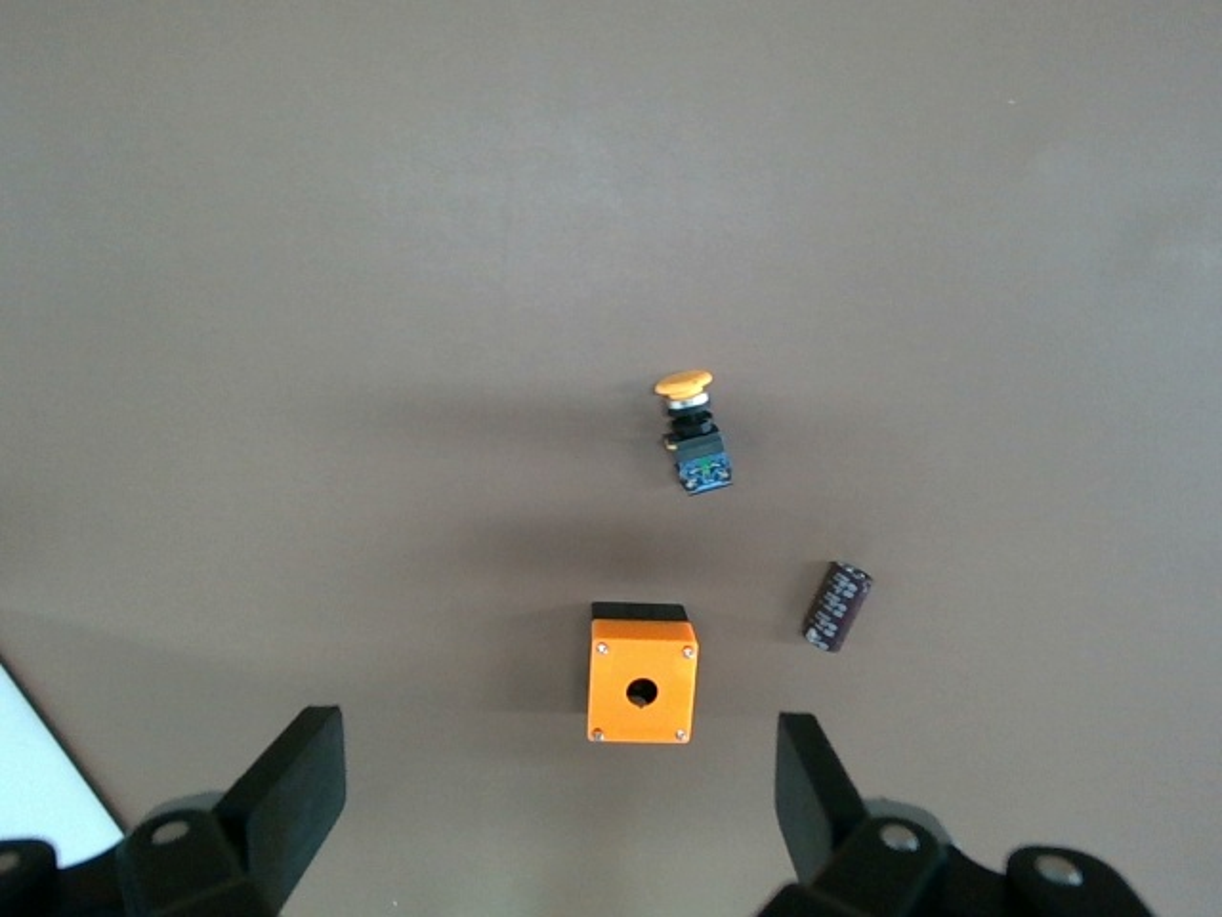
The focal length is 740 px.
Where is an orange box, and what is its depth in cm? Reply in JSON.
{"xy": [644, 675], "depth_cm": 50.1}
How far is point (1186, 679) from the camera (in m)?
0.592
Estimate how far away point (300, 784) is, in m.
0.129
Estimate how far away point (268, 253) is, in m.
0.485
